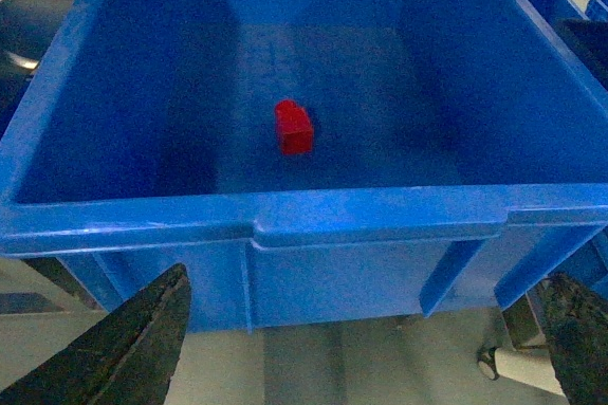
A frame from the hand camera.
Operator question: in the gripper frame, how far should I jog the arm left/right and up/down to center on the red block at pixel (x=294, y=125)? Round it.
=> It's 2 inches to the left and 4 inches down in the gripper's frame.
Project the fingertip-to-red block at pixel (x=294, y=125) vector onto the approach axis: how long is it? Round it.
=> 13 inches from the fingertips.
